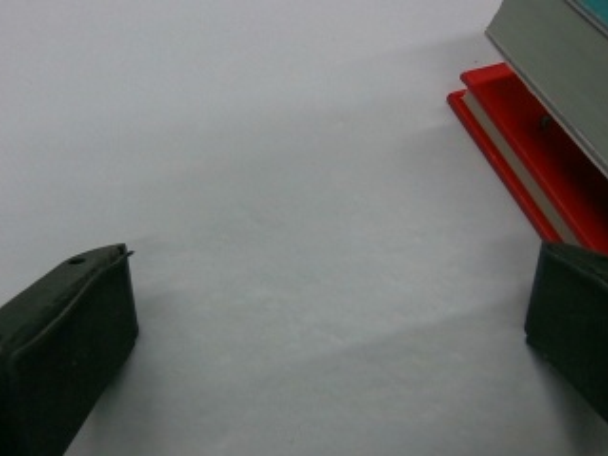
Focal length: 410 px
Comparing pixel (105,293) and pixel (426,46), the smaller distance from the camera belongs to pixel (105,293).
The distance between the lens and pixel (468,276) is ten centimetres.
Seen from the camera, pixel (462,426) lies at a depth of nine centimetres.
